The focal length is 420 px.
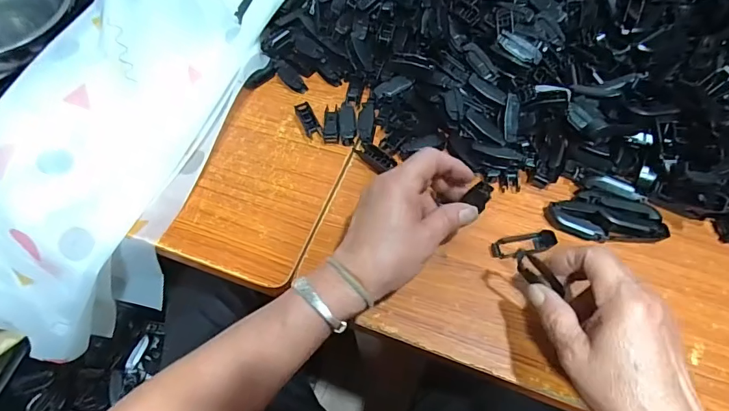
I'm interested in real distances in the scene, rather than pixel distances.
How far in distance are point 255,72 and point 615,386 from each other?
1.432 ft

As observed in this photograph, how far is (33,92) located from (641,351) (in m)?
0.558

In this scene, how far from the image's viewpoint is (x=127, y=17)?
0.441 metres

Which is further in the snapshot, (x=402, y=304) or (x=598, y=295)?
(x=402, y=304)

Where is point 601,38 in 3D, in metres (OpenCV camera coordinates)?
(0.270, -0.190, 0.483)

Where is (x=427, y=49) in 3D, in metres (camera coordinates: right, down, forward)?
(0.070, -0.174, 0.473)

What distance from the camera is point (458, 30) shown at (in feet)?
1.540

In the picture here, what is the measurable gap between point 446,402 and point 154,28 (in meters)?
0.512

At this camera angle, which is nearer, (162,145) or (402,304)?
(402,304)

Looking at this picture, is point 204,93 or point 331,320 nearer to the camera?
point 331,320

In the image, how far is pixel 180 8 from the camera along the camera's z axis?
484mm

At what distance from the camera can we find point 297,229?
413 mm

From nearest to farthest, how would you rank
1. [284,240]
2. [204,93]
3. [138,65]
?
1. [284,240]
2. [138,65]
3. [204,93]

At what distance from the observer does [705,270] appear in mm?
374

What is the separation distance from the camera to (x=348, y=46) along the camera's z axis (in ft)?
1.562

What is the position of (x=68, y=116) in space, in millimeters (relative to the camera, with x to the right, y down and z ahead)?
(-301, -90, 431)

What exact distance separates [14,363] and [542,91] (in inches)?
31.90

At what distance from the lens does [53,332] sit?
45.6cm

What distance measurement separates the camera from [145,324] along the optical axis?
26.97 inches

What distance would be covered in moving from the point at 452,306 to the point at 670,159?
0.775ft

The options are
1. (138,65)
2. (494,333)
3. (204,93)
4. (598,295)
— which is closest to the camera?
(598,295)

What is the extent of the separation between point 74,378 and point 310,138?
0.543 metres

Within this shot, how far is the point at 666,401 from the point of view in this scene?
0.241 m
